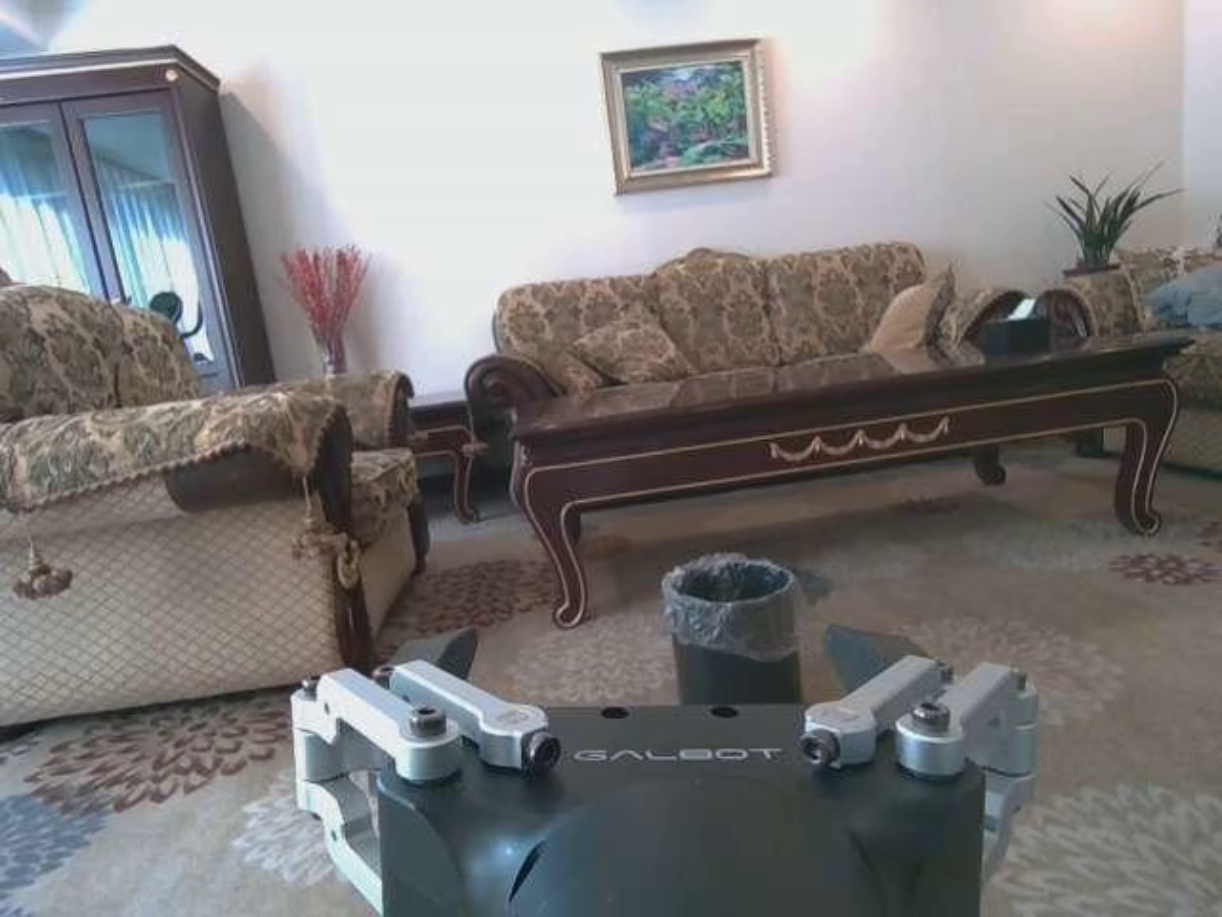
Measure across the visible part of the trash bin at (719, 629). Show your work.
Real span ≈ 20.2 cm
Opposite edges: (671, 629), (795, 629)
Span in the image = 795 - 671 = 124 px
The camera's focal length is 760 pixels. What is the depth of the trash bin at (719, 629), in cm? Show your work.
Distance from the camera = focal length · real span / span in the image = 760 · 20.2 / 124 = 123.8 cm
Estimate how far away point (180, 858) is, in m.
1.142
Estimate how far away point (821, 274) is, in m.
3.514
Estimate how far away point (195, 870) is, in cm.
111.2
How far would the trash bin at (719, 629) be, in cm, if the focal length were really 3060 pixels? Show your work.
Distance from the camera = focal length · real span / span in the image = 3060 · 20.2 / 124 = 498.5 cm
